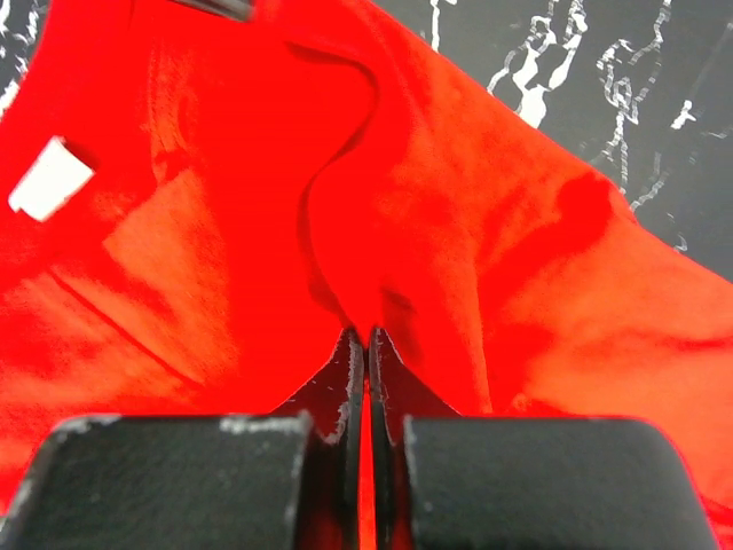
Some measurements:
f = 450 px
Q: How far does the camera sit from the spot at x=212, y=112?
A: Roughly 6.8 in
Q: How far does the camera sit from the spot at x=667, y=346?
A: Roughly 8.2 in
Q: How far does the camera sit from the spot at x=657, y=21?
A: Roughly 8.4 in
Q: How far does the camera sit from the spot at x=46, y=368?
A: Roughly 6.4 in
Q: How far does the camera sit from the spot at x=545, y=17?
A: Roughly 8.0 in
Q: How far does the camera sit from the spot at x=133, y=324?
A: Roughly 6.7 in
